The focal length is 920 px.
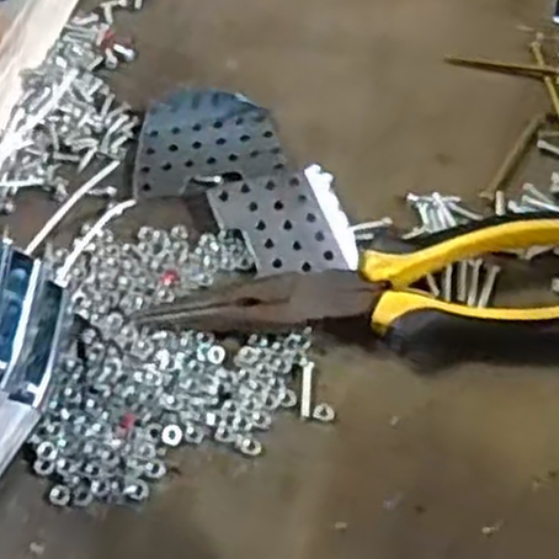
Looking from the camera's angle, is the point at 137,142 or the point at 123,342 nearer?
the point at 123,342

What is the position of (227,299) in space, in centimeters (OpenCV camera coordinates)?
(-2.0, 0.7, 36.7)

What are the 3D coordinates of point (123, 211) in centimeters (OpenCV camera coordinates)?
(-6.8, -3.0, 40.6)

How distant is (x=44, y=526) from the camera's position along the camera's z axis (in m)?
0.34

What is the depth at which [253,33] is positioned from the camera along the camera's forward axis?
0.47 metres

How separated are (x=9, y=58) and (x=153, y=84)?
6.8 cm

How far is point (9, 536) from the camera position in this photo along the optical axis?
337 millimetres

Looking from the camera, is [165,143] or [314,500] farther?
[165,143]

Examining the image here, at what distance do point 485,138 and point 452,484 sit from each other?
0.16 metres

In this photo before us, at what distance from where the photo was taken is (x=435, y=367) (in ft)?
1.19

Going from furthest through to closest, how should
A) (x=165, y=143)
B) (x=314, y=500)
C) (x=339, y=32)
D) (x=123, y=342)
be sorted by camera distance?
(x=339, y=32) > (x=165, y=143) > (x=123, y=342) > (x=314, y=500)

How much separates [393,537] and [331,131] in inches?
7.47

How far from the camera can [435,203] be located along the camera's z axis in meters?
0.40

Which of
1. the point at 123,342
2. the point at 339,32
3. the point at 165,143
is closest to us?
the point at 123,342

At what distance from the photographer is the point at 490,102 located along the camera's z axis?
430mm

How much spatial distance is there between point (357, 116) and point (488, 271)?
0.10m

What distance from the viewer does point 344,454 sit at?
1.122ft

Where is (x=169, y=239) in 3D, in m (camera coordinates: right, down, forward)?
(-0.047, -0.018, 0.400)

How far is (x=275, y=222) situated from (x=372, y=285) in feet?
0.18

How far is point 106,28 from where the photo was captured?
1.540 feet

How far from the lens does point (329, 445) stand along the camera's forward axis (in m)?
0.34

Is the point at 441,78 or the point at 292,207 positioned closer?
the point at 292,207

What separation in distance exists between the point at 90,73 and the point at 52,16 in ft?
0.11
